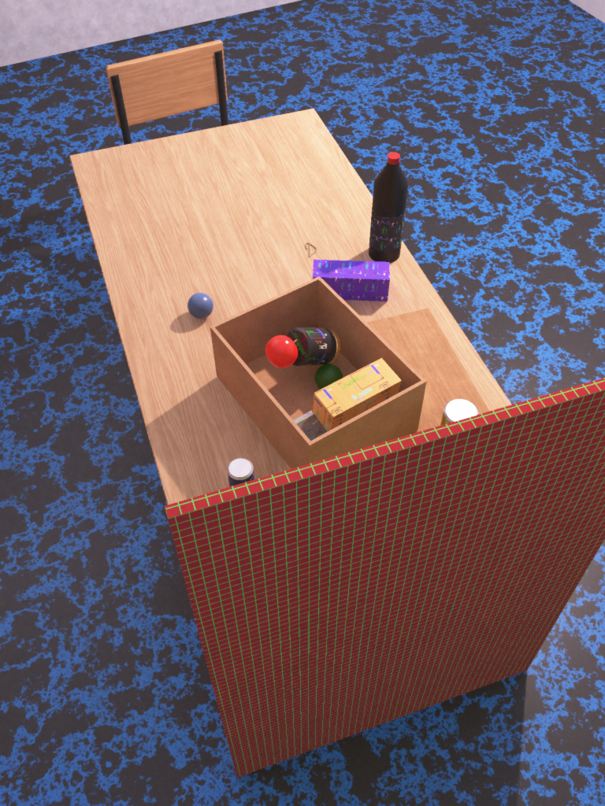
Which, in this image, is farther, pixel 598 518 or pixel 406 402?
pixel 406 402

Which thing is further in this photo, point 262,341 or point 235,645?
point 262,341

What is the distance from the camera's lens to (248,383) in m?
1.715

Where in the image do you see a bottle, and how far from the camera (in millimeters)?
(388, 212), 2027 millimeters

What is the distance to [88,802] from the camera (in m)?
1.992

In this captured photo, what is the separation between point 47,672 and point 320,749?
790mm

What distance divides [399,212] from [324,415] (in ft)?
2.242

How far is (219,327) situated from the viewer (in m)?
1.776

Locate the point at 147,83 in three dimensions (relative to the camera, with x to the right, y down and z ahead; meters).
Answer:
(-0.542, -1.119, 2.747)

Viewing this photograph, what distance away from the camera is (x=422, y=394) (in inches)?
66.65

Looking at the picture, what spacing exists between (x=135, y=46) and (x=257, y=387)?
3.556 metres

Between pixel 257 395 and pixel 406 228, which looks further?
pixel 406 228

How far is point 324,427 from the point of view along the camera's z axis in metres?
1.679

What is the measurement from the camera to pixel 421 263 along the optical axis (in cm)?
329.1

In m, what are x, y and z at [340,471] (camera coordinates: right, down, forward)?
(0.053, 0.094, 1.078)

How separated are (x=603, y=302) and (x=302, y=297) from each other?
68.84 inches

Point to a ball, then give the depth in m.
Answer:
(200, 305), 1.979 m

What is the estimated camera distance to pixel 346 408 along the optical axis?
1.626 m

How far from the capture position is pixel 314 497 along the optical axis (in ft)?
3.636
